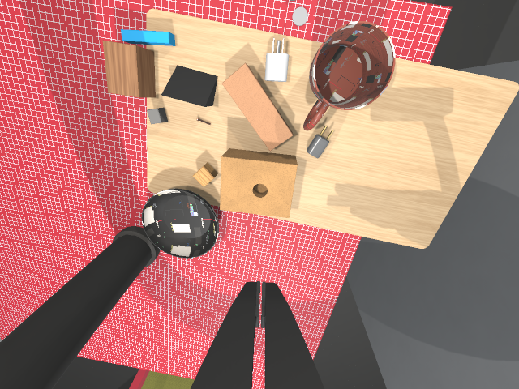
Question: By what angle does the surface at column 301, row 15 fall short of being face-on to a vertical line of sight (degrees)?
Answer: 0

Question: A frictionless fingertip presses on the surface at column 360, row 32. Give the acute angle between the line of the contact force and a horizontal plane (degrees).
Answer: 2

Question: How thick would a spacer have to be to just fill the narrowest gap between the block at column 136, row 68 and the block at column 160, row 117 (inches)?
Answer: 0.6

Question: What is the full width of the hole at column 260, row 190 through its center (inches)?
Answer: 0.9

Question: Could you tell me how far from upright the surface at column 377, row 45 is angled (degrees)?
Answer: 2

